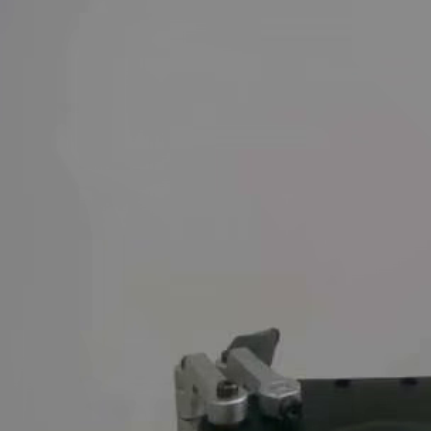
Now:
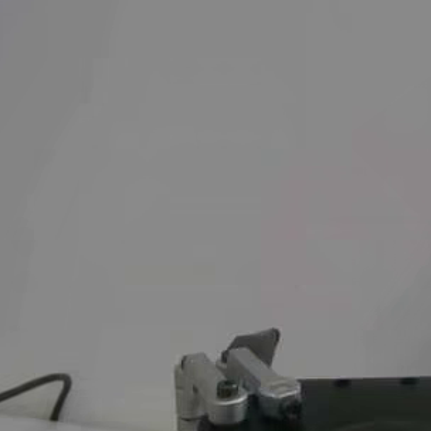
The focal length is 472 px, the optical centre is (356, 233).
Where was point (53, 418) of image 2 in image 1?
out of view
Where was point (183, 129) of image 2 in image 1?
[202, 286]
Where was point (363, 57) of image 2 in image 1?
[406, 202]
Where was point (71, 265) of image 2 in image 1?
out of view
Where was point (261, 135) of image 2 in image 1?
[289, 291]
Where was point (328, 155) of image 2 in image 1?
[366, 313]
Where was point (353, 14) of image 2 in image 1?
[395, 156]
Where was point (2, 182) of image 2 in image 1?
out of view
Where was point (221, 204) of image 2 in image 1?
hidden
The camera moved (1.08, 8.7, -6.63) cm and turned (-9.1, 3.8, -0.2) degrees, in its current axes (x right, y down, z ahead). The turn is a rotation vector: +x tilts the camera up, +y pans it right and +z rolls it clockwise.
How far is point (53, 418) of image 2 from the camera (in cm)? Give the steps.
In image 1: out of view, so can't triangulate
Depth by eye ≈ 49.2 cm
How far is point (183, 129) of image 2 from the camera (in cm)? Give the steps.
In image 1: (202, 286)
Lens distortion: small
Corrected for the turn = (202, 286) rotated by (9.1, -3.8, 0.2) degrees = (167, 211)
Parallax in y = 211 − 129 = 82 px
Pixels from centre = 211 − 233 = -22 px
Depth = (focal length × move down − pixels from centre × move ahead) ÷ parallax = (472 × 8.7 − (-22) × (-6.63)) ÷ 82 = (4106.4 − 145.86) ÷ 82 = 3960.54 ÷ 82 = 48.3 cm
